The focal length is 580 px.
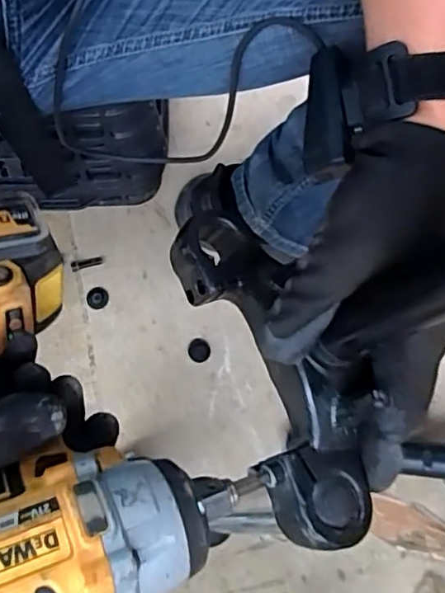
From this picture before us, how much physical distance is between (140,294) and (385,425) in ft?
1.305

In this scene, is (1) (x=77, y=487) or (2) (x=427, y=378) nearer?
(1) (x=77, y=487)

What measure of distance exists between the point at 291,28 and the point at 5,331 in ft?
0.828

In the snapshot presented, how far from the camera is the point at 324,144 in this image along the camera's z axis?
317 millimetres

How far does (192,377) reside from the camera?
634 millimetres

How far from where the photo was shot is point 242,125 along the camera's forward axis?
70.4 centimetres

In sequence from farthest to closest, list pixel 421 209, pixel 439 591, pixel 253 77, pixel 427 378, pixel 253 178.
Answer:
1. pixel 439 591
2. pixel 253 178
3. pixel 253 77
4. pixel 427 378
5. pixel 421 209

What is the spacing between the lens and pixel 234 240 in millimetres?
324

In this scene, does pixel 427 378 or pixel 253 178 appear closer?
pixel 427 378

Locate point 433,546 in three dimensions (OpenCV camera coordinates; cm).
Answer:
(20.1, 24.0, 64.0)

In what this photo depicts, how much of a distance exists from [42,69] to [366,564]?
55.3cm

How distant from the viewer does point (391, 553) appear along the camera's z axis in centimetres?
63.5

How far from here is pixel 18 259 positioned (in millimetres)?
333

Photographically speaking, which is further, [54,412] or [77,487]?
[54,412]

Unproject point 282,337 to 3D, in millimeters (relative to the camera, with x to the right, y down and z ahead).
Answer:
(27, 17, 284)

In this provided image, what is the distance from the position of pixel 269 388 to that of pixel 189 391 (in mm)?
87

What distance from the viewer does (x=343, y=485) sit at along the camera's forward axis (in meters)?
0.300

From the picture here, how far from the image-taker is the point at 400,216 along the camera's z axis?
0.861ft

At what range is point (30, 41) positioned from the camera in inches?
13.55

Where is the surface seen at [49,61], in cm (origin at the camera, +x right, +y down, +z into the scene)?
(-11.6, -15.9, 36.0)

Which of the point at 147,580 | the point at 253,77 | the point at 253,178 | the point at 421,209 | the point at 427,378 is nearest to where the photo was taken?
the point at 147,580

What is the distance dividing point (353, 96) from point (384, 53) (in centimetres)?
3.9

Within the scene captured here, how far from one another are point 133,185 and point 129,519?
17.45 inches
